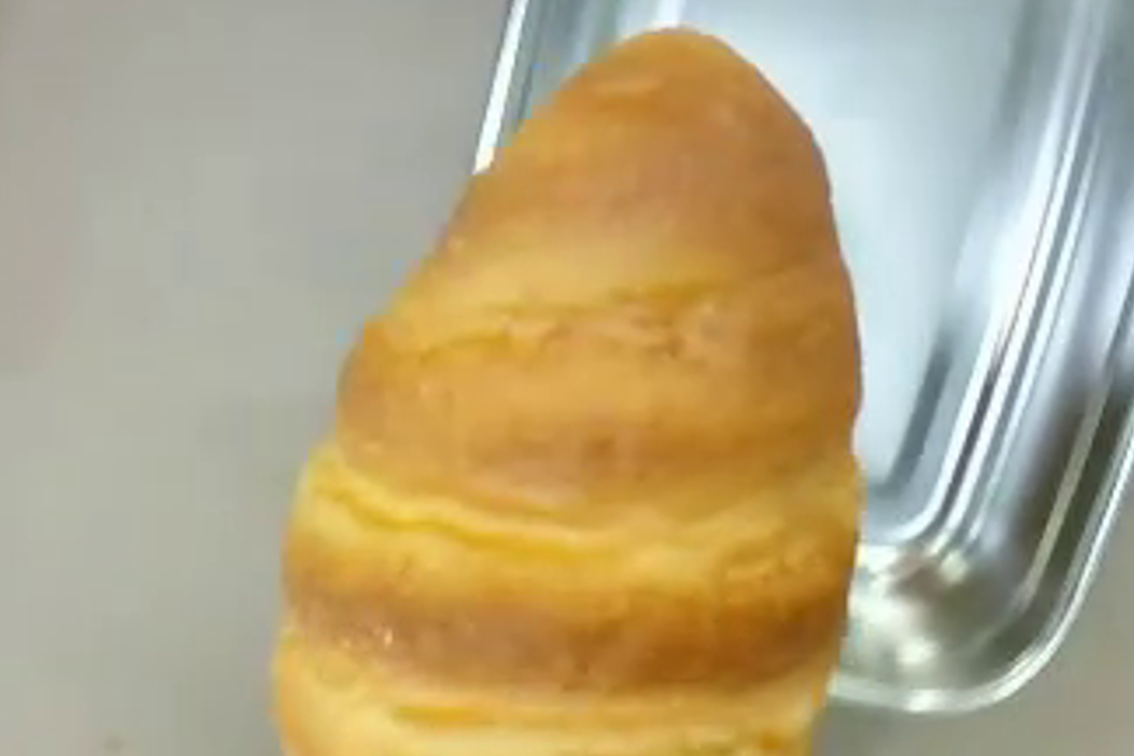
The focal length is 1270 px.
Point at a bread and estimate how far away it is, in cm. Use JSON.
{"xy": [565, 572], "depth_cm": 9.5}
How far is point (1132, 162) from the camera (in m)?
0.218
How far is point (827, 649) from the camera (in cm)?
10.2
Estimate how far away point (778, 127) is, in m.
0.098
